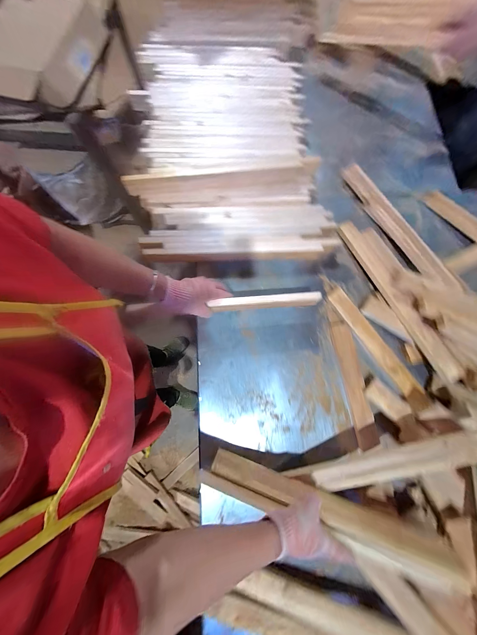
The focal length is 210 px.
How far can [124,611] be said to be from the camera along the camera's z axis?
209mm

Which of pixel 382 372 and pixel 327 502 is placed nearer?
pixel 327 502

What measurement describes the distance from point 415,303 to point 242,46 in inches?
44.26

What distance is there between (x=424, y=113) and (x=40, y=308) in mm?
1336

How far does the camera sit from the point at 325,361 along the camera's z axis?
58.0 cm

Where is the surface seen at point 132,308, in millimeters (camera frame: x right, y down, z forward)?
(-253, -22, 504)

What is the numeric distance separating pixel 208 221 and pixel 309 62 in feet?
2.857

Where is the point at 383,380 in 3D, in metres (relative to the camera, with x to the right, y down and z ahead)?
(0.384, 0.167, 0.559)

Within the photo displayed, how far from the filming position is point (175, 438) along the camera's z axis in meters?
1.255

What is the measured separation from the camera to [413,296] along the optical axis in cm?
57.5

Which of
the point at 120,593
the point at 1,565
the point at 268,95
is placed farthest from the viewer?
the point at 268,95

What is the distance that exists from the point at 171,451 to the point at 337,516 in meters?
1.056

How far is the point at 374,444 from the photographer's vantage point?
1.784 ft

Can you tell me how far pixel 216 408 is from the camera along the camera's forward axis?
561mm

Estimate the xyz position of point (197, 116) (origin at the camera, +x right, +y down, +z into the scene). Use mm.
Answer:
(-140, -684, 716)

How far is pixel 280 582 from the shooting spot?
1.561 feet

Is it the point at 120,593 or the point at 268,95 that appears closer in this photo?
the point at 120,593

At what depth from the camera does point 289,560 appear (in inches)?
19.79

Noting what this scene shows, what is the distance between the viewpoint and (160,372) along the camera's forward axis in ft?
4.183

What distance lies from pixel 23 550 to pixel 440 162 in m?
1.312

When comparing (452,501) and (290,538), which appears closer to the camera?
(290,538)

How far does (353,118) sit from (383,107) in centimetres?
12.9

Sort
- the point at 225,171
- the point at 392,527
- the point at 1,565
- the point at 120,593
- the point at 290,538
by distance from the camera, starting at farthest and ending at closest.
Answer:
1. the point at 225,171
2. the point at 392,527
3. the point at 290,538
4. the point at 120,593
5. the point at 1,565
